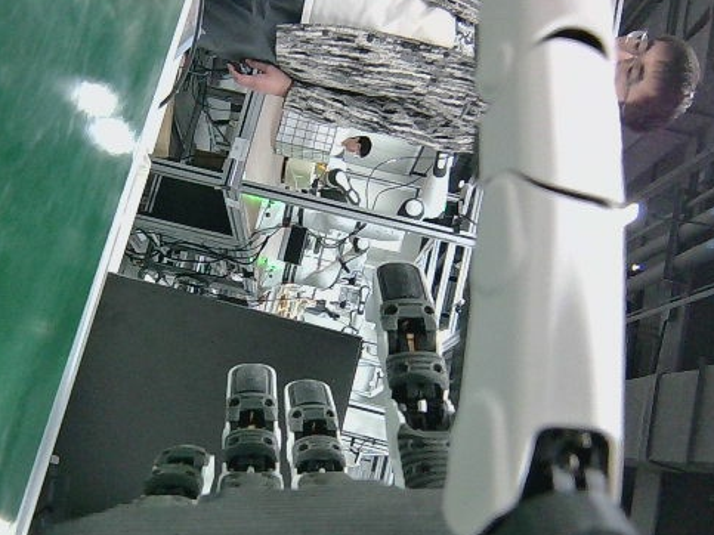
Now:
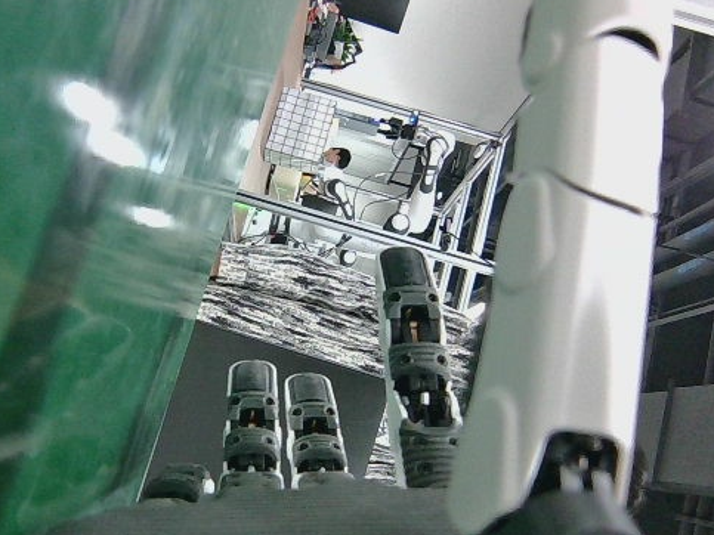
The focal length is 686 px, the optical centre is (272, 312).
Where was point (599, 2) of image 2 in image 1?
moved
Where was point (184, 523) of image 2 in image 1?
on the gripper
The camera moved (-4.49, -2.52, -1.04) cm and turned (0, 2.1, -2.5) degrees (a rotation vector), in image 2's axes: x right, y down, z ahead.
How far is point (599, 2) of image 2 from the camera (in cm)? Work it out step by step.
In image 1: it moved, so can't triangulate
Depth ≈ 7.7 cm
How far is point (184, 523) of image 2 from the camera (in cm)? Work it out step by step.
In image 1: it moves with the camera, so can't triangulate
Depth ≈ 9.1 cm
